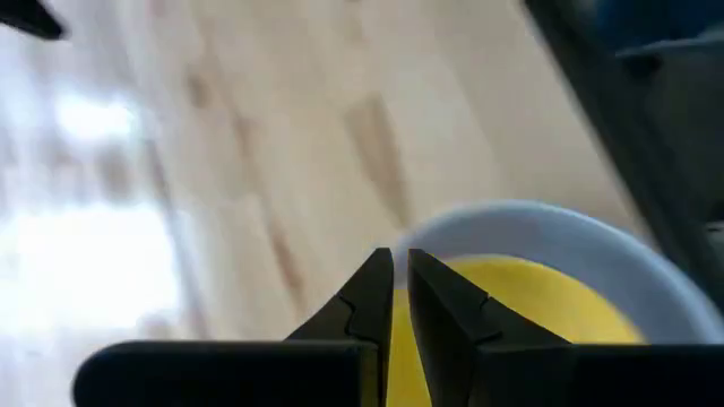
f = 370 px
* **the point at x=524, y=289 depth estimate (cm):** 17.1
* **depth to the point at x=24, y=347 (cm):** 42.1
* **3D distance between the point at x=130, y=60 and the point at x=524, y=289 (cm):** 41.7
